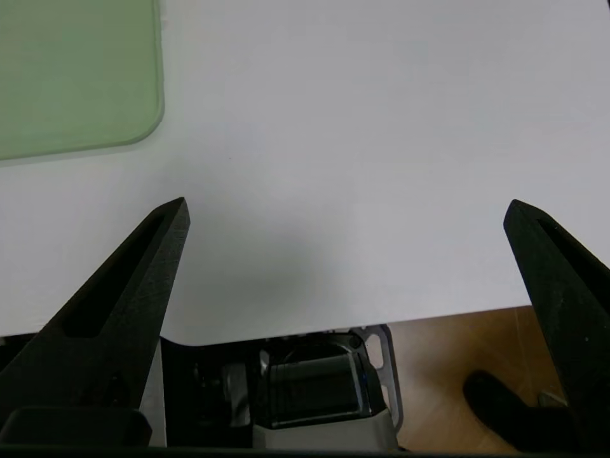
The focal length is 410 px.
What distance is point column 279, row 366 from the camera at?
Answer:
Roughly 27.2 cm.
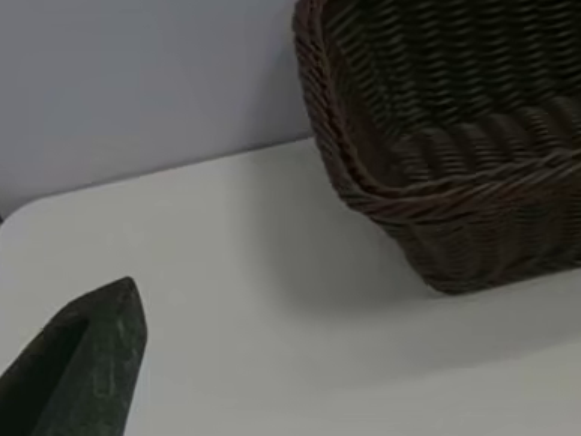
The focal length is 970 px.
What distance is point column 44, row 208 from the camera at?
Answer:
Roughly 65.8 cm.
